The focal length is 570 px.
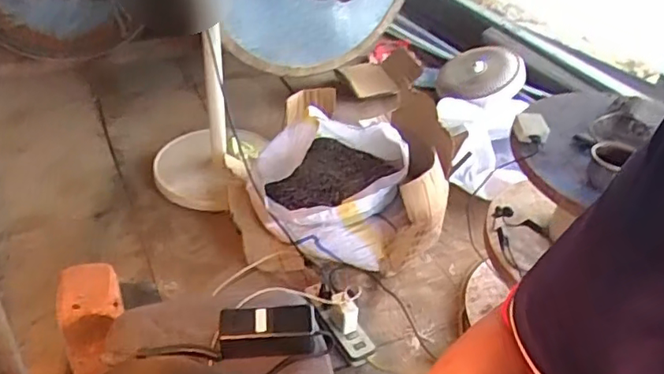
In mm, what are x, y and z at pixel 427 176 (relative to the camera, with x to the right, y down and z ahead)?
(186, -21, 1112)

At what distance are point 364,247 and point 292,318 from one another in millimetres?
442

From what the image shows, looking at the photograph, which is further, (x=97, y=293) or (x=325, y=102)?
(x=325, y=102)

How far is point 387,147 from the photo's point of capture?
1345 mm

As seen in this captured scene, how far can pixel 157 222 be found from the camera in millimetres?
1332

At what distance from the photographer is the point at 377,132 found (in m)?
1.268

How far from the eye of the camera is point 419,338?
1114 millimetres

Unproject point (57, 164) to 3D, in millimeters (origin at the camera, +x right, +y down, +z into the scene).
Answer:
(-695, -57, 1452)

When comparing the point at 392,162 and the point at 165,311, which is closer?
the point at 165,311

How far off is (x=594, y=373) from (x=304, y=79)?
146.1 centimetres

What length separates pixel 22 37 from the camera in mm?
1684

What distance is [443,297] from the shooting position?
1185 mm

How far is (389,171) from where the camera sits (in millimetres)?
1376

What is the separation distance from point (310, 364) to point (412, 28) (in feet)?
4.597

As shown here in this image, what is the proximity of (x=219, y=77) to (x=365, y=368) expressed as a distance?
0.841m

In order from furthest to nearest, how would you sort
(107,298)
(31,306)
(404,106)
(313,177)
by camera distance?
(404,106) → (313,177) → (31,306) → (107,298)

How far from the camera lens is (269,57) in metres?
1.516

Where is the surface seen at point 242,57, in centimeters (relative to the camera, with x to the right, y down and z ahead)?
(-24.1, -34.7, 154.1)

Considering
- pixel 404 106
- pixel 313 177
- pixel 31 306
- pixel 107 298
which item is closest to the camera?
pixel 107 298

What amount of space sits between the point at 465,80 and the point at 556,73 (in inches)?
10.16

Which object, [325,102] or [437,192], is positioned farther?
[325,102]

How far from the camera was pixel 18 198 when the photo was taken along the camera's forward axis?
4.352 ft

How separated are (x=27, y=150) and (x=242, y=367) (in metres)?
0.992
